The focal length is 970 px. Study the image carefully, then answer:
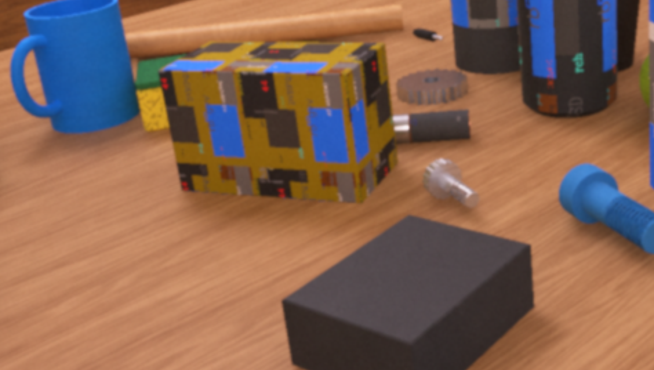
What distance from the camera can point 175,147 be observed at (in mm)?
643

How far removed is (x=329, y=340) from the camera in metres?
0.425

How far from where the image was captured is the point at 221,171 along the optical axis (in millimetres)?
636

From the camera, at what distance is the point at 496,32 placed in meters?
0.786

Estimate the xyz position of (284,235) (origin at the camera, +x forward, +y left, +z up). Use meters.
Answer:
(0.576, 0.025, -0.030)

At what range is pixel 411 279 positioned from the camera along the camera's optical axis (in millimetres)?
437

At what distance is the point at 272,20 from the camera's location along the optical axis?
964 mm

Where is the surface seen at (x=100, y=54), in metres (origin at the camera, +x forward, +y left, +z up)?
(0.776, 0.178, 0.103)

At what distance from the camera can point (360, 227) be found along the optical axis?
0.572m

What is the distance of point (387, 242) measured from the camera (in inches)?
18.62
